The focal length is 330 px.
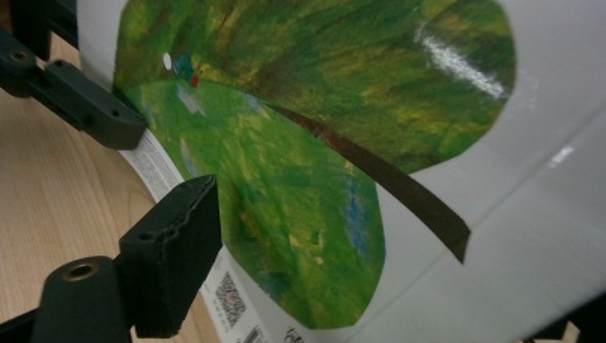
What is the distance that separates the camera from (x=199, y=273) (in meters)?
0.081

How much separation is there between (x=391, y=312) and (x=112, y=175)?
0.171 metres

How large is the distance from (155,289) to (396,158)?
0.056 m

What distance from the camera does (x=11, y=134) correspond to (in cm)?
21.6

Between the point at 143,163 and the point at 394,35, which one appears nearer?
the point at 394,35

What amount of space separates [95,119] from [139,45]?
3.7 cm

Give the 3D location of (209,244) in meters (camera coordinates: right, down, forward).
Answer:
(-0.025, 0.019, 0.086)

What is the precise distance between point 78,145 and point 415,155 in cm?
21.1

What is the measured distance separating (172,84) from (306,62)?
0.214 ft

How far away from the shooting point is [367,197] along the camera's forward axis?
73 mm

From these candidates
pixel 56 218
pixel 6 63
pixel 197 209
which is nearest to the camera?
pixel 197 209

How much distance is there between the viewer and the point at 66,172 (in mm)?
189

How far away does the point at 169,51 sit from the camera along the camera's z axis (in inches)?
4.47

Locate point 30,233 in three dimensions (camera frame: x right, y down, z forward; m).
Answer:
(-0.139, 0.032, 0.167)

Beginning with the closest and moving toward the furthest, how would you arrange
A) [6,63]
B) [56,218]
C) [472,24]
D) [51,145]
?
[472,24]
[6,63]
[56,218]
[51,145]

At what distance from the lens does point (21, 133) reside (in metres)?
0.216

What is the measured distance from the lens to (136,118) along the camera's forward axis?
13.7cm

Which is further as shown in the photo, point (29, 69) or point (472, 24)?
point (29, 69)

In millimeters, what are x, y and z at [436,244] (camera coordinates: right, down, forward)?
(27, 15, 66)

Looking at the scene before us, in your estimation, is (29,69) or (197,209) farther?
(29,69)

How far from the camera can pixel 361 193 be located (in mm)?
74

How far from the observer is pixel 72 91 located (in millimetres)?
128
